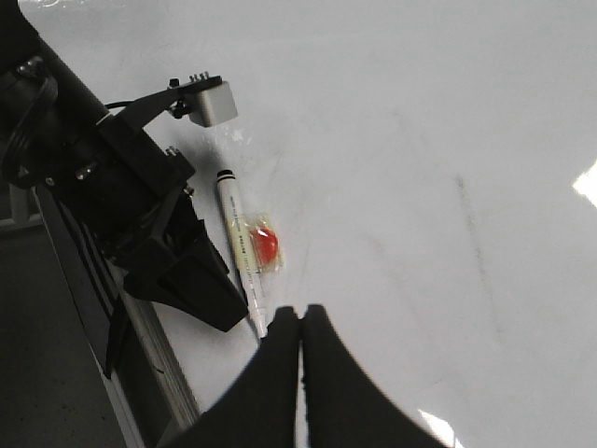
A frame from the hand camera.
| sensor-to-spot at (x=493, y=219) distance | 30 centimeters |
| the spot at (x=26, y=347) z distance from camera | 117 centimeters |
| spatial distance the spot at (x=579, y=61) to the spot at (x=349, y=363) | 32 centimeters |
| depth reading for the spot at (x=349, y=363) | 8 centimeters |
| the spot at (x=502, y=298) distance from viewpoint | 29 centimeters |
